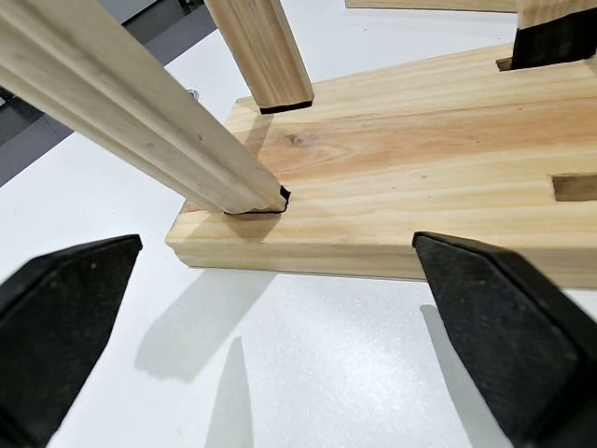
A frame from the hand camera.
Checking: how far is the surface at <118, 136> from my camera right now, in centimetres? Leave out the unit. 10.0
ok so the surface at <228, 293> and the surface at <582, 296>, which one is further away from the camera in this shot surface at <228, 293>
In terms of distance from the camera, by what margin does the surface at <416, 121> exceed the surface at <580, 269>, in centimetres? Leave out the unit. 5.0
